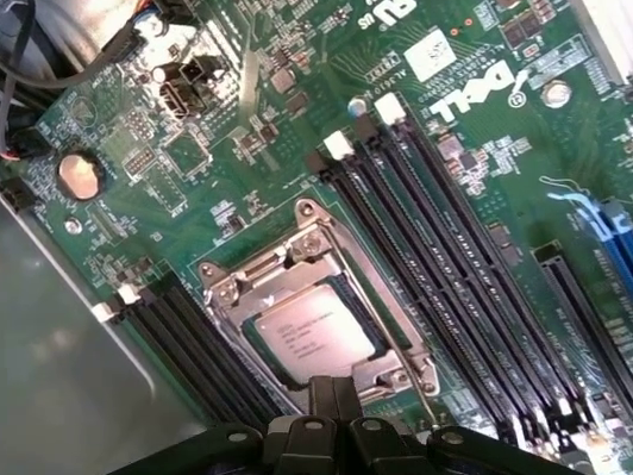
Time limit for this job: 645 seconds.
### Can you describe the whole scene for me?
The camera looks down on a green Dell circuit board inside a computer case. A silver processor sits in a metal socket near the middle, with long dark memory slots on both sides of it. The black gripper reaches in from the bottom edge, and some cables show in the upper left corner and at the right.

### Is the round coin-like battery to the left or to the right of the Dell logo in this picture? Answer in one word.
Left

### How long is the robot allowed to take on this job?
The robot is allowed 645 seconds for this job.

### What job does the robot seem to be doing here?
It seems to be working on the inside of a computer, with its gripper close to the processor socket.

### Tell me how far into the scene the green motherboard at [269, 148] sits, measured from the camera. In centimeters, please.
18.1 cm.

